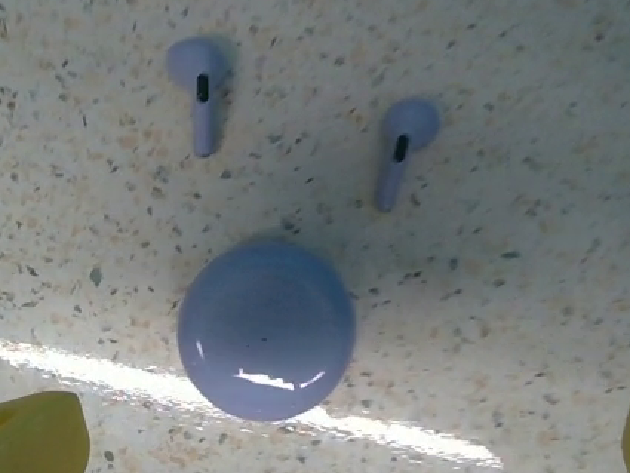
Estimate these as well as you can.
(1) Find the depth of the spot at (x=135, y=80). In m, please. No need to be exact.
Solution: It's about 0.17 metres away.
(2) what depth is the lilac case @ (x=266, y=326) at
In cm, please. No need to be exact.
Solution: It's 16 centimetres away.
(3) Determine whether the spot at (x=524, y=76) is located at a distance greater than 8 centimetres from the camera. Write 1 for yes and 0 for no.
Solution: 1
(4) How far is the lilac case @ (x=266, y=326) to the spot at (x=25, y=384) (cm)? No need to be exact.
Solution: I get 8 centimetres.
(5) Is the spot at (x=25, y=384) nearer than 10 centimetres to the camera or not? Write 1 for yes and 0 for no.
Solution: 0
